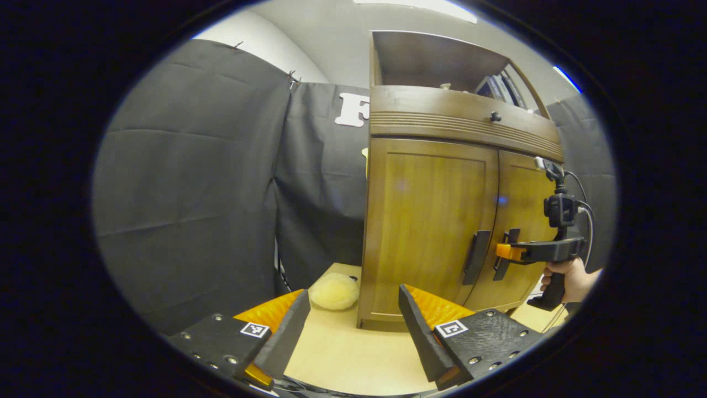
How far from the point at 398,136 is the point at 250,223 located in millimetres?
755

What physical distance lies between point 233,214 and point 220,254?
21.2 centimetres

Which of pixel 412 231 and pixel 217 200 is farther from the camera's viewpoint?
pixel 217 200

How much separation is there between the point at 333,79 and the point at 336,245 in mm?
2699

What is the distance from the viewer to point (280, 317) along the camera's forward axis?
0.093 meters

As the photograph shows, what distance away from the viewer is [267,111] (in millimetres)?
817

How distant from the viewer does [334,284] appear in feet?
1.798

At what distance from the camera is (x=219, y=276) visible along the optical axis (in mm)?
526

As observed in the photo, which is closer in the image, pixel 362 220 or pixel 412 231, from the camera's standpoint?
pixel 412 231

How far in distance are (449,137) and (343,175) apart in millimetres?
667

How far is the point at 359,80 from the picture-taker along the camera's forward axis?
80.88 inches

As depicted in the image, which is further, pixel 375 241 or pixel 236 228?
pixel 236 228

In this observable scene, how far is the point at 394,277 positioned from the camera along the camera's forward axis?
0.393 m

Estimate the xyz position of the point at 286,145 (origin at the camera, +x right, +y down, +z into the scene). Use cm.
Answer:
(-39.5, -36.7, 93.8)

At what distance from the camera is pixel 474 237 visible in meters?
0.325

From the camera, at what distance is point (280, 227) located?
96.8 cm

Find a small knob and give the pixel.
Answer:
[495, 116]

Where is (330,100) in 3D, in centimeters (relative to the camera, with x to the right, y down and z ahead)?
(-15.7, -75.6, 99.7)
